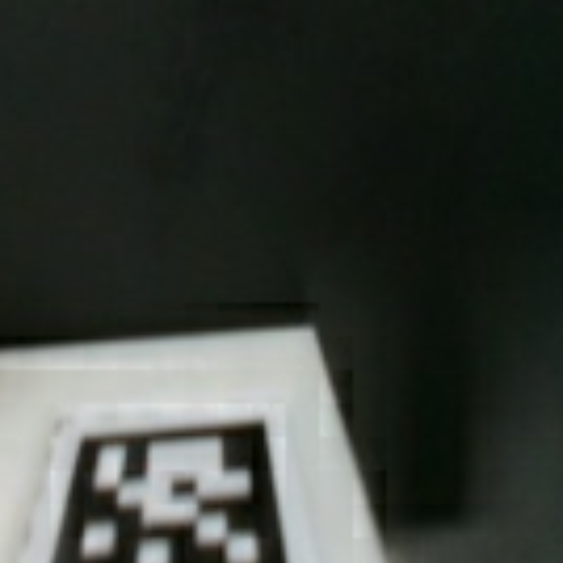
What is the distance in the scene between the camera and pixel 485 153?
88 millimetres

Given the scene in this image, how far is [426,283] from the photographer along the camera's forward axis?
0.297ft

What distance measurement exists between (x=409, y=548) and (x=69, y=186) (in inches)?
2.18

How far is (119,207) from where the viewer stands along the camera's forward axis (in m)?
0.084

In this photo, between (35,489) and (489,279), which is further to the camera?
(489,279)

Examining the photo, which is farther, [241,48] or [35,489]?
[241,48]

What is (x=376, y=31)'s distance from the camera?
84 mm

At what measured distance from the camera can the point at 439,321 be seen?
9.2cm

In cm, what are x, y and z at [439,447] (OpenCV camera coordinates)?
(2.2, 1.3, 9.5)

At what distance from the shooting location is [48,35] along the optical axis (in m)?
0.079

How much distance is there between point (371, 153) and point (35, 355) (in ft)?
0.149

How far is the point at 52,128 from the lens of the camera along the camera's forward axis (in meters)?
0.081

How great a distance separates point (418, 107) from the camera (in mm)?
86

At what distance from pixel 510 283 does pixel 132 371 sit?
0.051 metres

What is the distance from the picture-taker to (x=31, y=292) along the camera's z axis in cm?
8.4

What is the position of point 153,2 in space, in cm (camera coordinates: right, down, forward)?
(-1.6, -1.9, 8.0)

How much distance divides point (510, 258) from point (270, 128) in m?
0.034

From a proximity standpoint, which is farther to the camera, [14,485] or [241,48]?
[241,48]

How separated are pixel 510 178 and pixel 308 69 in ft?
0.091

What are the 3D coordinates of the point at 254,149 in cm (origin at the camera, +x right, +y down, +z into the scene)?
(-0.3, -1.0, 8.5)
